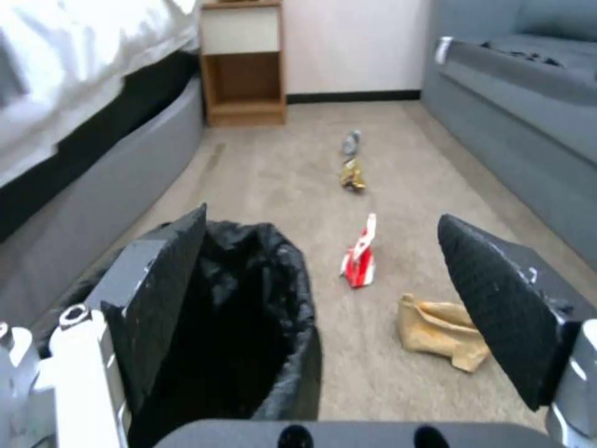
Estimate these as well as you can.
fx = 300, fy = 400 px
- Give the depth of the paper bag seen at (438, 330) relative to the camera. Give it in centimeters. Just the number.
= 57.8
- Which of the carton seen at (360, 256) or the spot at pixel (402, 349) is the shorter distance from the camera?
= spot at pixel (402, 349)
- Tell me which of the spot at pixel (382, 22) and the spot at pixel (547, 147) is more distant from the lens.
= spot at pixel (382, 22)
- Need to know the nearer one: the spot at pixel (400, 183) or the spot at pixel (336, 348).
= spot at pixel (336, 348)
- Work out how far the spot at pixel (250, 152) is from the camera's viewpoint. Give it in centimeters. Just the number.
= 131.6
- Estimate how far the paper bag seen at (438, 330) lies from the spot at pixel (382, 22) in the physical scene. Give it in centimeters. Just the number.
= 152.6
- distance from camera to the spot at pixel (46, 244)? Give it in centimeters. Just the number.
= 65.3
